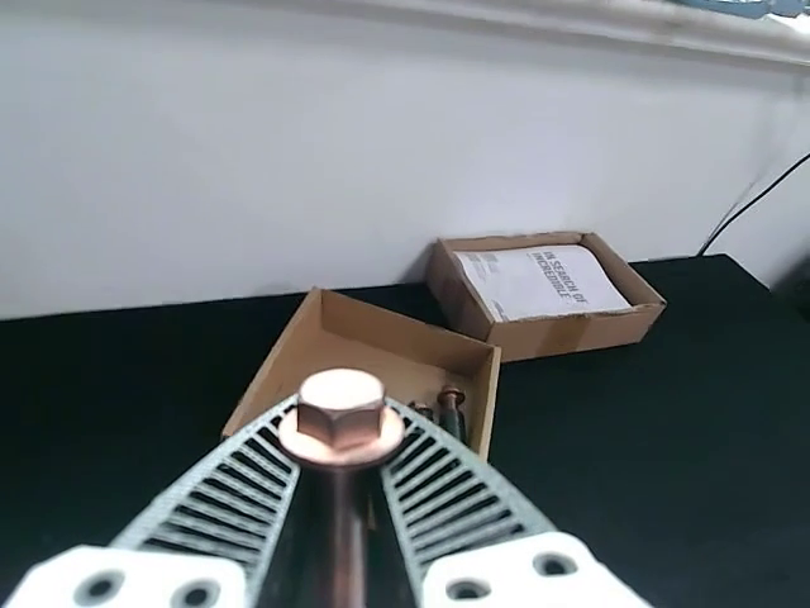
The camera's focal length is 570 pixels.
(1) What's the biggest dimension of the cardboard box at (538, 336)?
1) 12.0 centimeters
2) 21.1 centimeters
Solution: 2) 21.1 centimeters
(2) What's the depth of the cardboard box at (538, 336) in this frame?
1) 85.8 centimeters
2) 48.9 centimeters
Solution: 2) 48.9 centimeters
